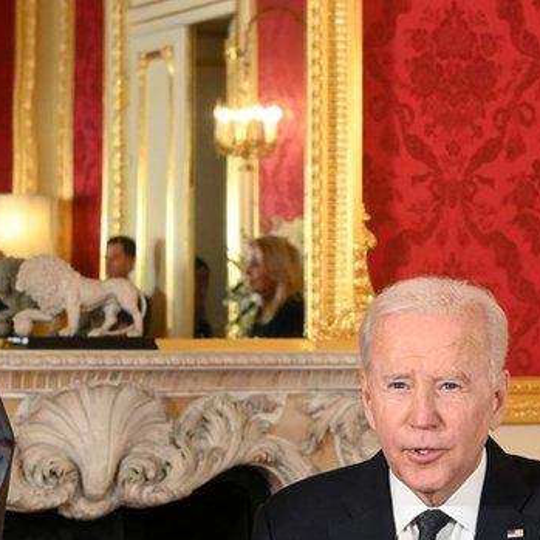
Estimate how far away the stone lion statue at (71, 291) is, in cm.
441.4
